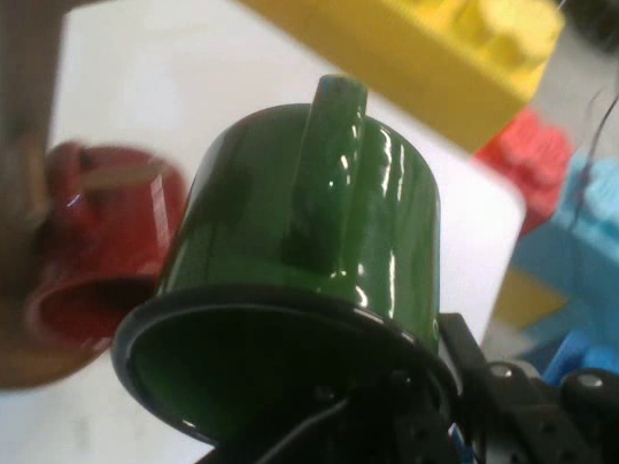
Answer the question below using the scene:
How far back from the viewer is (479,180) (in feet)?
2.14

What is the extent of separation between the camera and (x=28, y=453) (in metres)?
0.41

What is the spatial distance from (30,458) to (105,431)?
45mm

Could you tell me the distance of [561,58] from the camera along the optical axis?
72.44 inches

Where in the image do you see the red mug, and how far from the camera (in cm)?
(94,250), 34.3 cm

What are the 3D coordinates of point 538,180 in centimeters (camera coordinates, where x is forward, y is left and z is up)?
(102.6, -33.4, 7.5)

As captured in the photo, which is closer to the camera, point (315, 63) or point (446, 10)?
point (315, 63)

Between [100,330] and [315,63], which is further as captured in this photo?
[315,63]

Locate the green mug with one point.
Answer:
[301, 298]

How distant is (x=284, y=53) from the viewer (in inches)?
24.80

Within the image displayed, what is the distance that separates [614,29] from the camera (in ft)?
6.16

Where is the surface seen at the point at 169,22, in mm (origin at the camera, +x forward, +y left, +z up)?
(596, 120, 179)

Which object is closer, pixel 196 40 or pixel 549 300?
pixel 196 40

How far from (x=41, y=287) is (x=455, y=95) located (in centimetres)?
72.6

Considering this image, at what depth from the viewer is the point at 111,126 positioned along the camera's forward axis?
528 millimetres

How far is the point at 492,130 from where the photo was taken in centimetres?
96.9

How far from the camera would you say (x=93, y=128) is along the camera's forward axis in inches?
20.53

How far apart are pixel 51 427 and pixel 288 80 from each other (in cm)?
34.8

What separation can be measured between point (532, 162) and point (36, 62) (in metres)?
0.89
